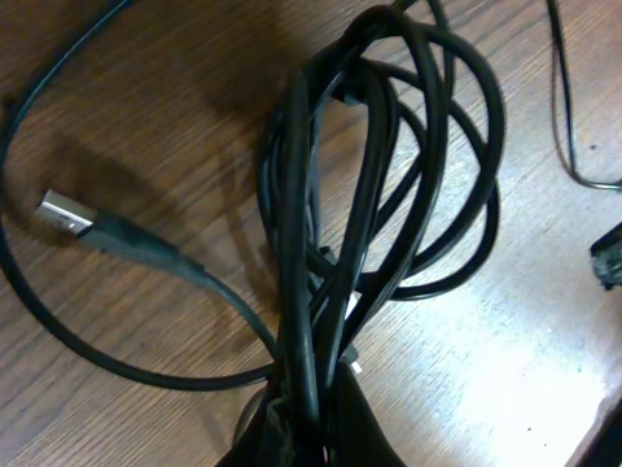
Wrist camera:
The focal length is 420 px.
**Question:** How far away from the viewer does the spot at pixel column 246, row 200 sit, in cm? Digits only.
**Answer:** 14.9

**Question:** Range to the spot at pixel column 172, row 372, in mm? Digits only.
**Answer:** 146

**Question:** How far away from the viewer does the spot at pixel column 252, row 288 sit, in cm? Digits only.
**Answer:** 15.5

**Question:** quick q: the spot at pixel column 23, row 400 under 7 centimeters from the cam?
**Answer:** no

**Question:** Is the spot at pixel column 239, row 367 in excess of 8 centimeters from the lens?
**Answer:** yes

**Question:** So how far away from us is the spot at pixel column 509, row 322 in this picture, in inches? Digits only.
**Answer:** 9.3

